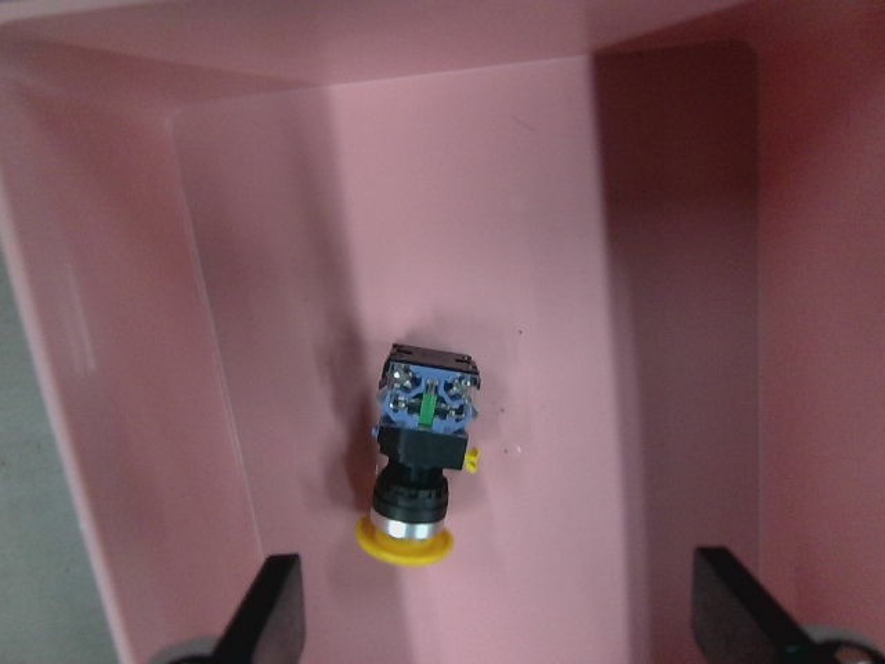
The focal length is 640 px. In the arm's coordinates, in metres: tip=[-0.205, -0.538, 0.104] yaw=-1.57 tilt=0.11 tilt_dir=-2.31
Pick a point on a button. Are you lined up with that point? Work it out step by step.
Button: pixel (422, 457)
Where the gripper would land: (463, 456)
Error right in the picture ≈ -0.015 m
Error up in the picture ≈ 0.001 m
Picture right, in the arm's axes = (cos(yaw), sin(yaw)) = (cos(-1.57), sin(-1.57)) = (0.001, -1.000)
Picture up, in the arm's axes = (-sin(yaw), cos(yaw)) = (1.000, 0.001)
Move = error right * picture right + error up * picture up = -0.015 * (0.001, -1.000) + 0.001 * (1.000, 0.001) = (0.001, 0.015) m
Goal = tip + move = (-0.205, -0.538) + (0.001, 0.015) = (-0.204, -0.523) m
Length of the move = sqrt(0.001^2 + 0.015^2) = 0.015 m
Lined up (within 0.02 m)? 0.015 < 0.02, so yes
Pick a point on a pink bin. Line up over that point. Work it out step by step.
Pink bin: pixel (138, 347)
Where the gripper would land: (463, 456)
Error right in the picture ≈ -0.100 m
Error up in the picture ≈ 0.050 m
Picture right, in the arm's axes = (cos(yaw), sin(yaw)) = (cos(-1.57), sin(-1.57)) = (0.001, -1.000)
Picture up, in the arm's axes = (-sin(yaw), cos(yaw)) = (1.000, 0.001)
Move = error right * picture right + error up * picture up = -0.100 * (0.001, -1.000) + 0.050 * (1.000, 0.001) = (0.050, 0.100) m
Goal = tip + move = (-0.205, -0.538) + (0.050, 0.100) = (-0.155, -0.438) m
Length of the move = sqrt(0.050^2 + 0.100^2) = 0.112 m
Lined up already (within 0.02 m)? 0.112 >= 0.02, so no
